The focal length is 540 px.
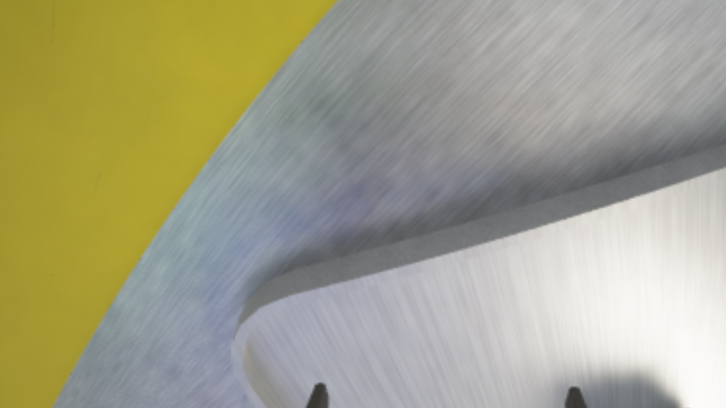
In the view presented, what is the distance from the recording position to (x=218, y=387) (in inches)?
7.64

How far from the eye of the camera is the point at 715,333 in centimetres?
17.9

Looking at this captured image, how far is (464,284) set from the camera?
0.164m

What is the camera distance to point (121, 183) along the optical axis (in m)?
0.152

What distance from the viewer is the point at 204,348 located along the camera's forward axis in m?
0.184

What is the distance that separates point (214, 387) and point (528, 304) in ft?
0.394

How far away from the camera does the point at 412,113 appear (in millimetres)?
140

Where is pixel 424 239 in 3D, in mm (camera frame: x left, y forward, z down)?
(-18, 156, 10)

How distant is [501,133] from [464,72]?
20 mm

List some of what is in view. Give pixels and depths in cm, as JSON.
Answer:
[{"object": "tray", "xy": [587, 313], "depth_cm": 17.1}]

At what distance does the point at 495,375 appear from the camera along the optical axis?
18.5 centimetres

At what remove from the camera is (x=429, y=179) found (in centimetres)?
14.9

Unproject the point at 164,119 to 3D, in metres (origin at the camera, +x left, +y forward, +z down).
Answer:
(0.056, 0.142, -0.022)
